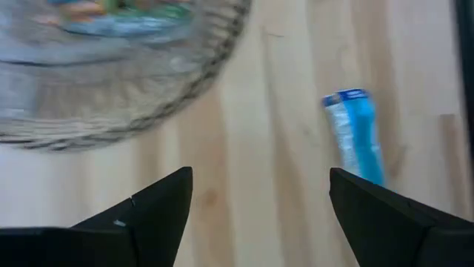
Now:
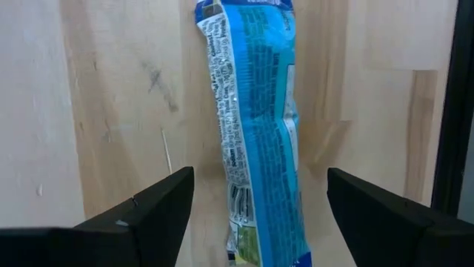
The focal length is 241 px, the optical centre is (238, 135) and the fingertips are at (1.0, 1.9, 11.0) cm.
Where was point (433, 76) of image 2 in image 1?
[452, 117]
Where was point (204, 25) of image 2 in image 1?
[329, 108]
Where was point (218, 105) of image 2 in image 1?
[340, 142]
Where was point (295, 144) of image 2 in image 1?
[380, 157]
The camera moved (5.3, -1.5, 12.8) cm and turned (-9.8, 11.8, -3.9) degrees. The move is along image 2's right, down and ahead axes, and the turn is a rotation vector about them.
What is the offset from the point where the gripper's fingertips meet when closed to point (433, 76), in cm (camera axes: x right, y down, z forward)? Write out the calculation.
Same point in image 1: (452, 117)
Lens distortion: small
Without the rotation = (452, 117) rotated by (9.8, -11.8, 3.9) degrees = (381, 92)
Shift in x = 381 − 433 = -52 px
Pixels from centre = 381 − 238 = 143 px
Depth = (focal length × move right − pixels from centre × move ahead) / shift = (241 × 5.3 − 143 × 12.8) / (-52) = (1277.3 − 1830.4) / (-52) = -553.1 / (-52) = 10.6 cm
Right of the camera ≈ 8.7 cm
Down from the camera ≈ -2.7 cm
Offset = (right, down, depth) − fingertips = (8.7, -2.7, 10.6) − (1.0, 1.9, 11.0) = (7.7, -4.6, -0.4) cm
Would the fingertips close on that exact spot? no
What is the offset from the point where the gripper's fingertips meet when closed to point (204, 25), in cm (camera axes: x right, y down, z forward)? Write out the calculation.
Same point in image 1: (329, 108)
Lens distortion: small
Without the rotation = (329, 108) rotated by (9.8, -11.8, 3.9) degrees = (280, 72)
Shift in x = 280 − 204 = 76 px
Pixels from centre = 280 − 238 = 42 px
Depth = (focal length × move right − pixels from centre × move ahead) / shift = (241 × 5.3 − 42 × 12.8) / 76 = (1277.3 − 537.6) / 76 = 739.7 / 76 = 9.7 cm
Right of the camera = (x − centre x) × depth / focal length = (204 − 238) × 9.7 / 241 = -1.4 cm
Down from the camera = (y − centre y) × depth / focal length = (25 − 135) × 9.7 / 241 = -4.4 cm
Offset = (right, down, depth) − fingertips = (-1.4, -4.4, 9.7) − (1.0, 1.9, 11.0) = (-2.4, -6.3, -1.3) cm
Would the fingertips close on that exact spot? no
